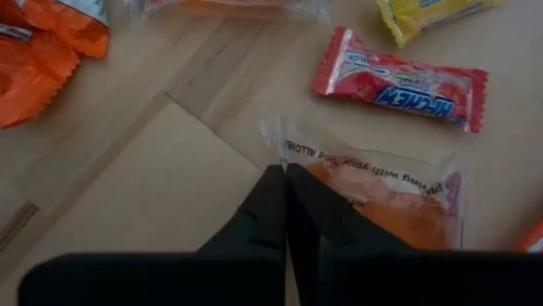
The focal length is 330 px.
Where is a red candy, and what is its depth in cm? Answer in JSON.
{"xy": [399, 91], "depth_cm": 11.3}
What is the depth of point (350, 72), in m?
0.115
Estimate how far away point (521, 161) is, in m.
0.124
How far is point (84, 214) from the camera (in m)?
0.101
